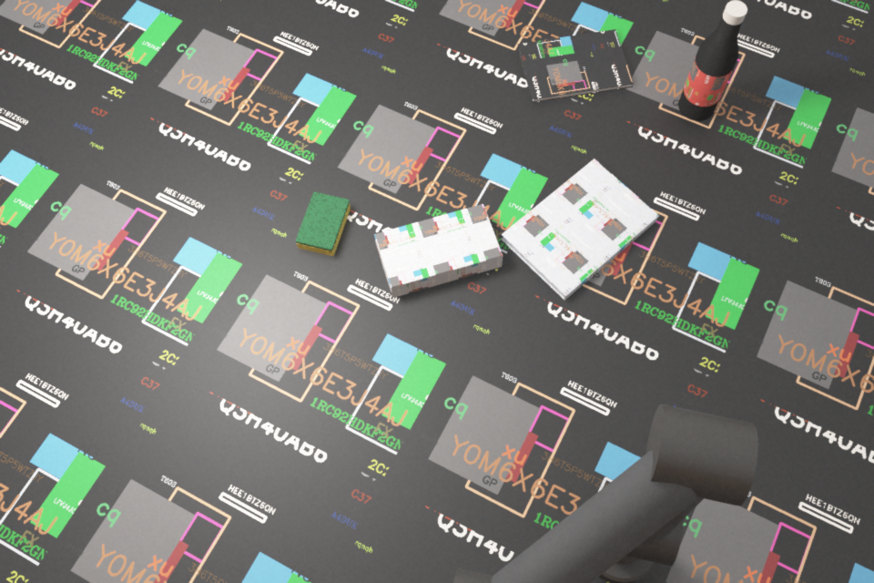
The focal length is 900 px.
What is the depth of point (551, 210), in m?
1.389
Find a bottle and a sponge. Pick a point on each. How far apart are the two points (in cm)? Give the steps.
Bottle: pixel (713, 66), depth ≈ 134.7 cm
Sponge: pixel (323, 223), depth ≈ 137.8 cm
Offset in the image plane ≈ 63.4 cm
Depth offset = 137.8 - 134.7 = 3.1 cm
Straight-line distance = sqrt(offset in the image plane^2 + depth offset^2) = sqrt(63.4^2 + 3.1^2) = 63.5 cm
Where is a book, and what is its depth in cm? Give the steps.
Location: (579, 229)
Edge pixels: (551, 194), (609, 261)
Size in the image = sqrt((609 - 551)^2 + (261 - 194)^2) = 89 px
Real size ≈ 14.1 cm
Depth = focal length * real size / size in the image = 900 * 14.1 / 89 = 142.6 cm
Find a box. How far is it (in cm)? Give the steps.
Location: (438, 250)
Edge pixels: (383, 266), (494, 234)
Size in the image = sqrt((494 - 383)^2 + (266 - 234)^2) = 116 px
Real size ≈ 17.4 cm
Depth = focal length * real size / size in the image = 900 * 17.4 / 116 = 135.0 cm
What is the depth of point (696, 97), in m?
1.422
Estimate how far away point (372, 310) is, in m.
1.344
